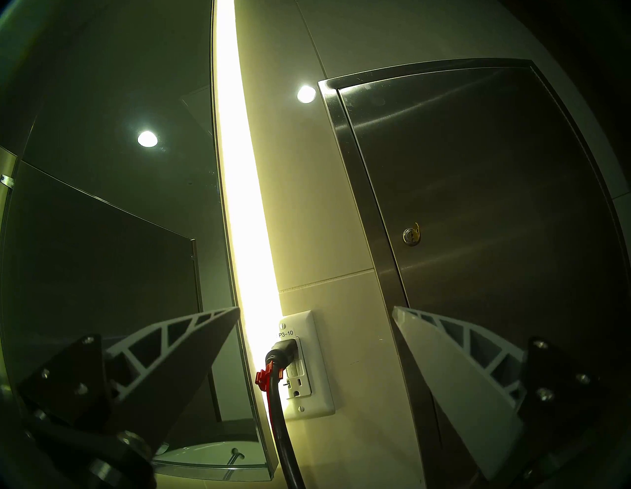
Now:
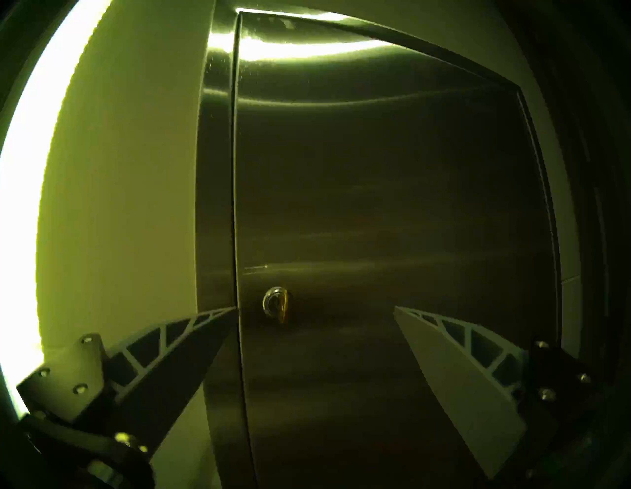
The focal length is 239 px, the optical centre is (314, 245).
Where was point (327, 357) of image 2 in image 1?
[448, 264]
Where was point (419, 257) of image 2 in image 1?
[491, 197]
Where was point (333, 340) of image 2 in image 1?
[449, 254]
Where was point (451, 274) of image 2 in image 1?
[517, 204]
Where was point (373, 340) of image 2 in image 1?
[475, 252]
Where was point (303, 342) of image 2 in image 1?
[431, 257]
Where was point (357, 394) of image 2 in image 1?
[474, 287]
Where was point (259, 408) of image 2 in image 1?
[415, 299]
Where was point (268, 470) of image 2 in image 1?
hidden
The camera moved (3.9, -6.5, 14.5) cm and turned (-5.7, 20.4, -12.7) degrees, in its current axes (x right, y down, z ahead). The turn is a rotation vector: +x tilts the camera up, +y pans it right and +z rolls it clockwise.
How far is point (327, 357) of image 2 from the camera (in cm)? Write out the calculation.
Same point in image 1: (448, 264)
Lens distortion: small
Corrected for the turn = (448, 264) rotated by (5.7, -20.4, 12.7) degrees = (348, 256)
Disparity in y = 256 - 357 = -101 px
Pixels from centre = 256 - 245 = 11 px
Depth = (focal length * move down - pixels from centre * move ahead) / disparity = (239 * (-6.5) - 11 * 14.5) / (-101) = (-1553.5 - 159.5) / (-101) = -1713 / (-101) = 17.0 cm
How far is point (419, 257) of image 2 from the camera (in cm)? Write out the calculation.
Same point in image 1: (491, 197)
Lens distortion: too large to triangulate
Depth: about 20.1 cm
